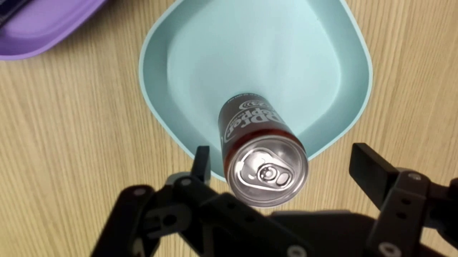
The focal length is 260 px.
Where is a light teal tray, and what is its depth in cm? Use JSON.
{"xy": [258, 53], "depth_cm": 24.8}
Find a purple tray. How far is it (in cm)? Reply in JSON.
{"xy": [47, 30], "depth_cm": 22.3}
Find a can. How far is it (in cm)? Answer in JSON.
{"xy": [251, 119], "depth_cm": 18.4}
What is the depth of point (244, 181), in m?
0.165
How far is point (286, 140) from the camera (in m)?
0.160
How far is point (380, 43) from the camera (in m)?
0.258
